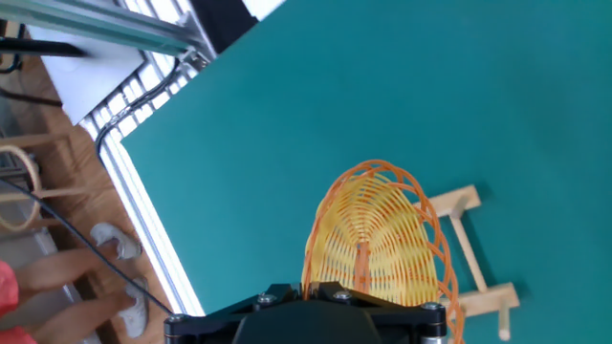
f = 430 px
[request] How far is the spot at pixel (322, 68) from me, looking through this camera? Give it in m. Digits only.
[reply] 0.535
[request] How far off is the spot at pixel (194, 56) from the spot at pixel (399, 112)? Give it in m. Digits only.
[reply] 0.292
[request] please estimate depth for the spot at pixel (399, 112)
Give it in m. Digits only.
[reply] 0.501
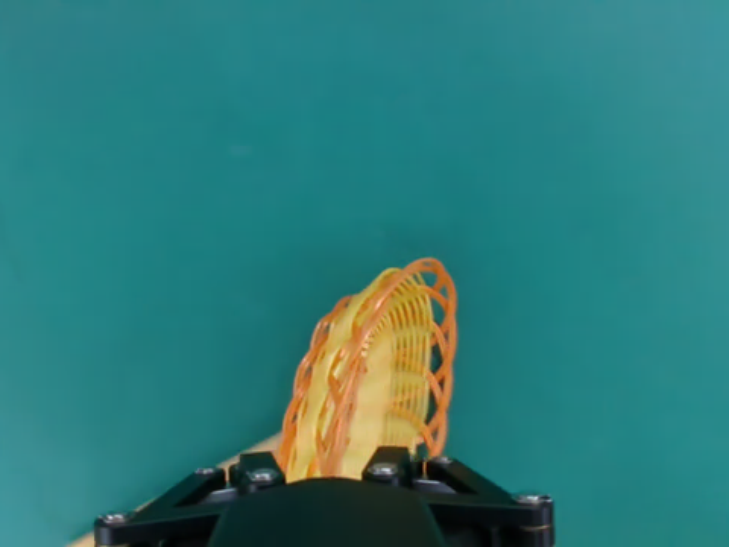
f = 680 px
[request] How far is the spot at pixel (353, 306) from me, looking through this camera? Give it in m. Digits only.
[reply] 0.343
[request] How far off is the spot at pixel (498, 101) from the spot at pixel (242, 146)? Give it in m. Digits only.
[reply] 0.158
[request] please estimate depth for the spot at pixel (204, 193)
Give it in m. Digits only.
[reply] 0.411
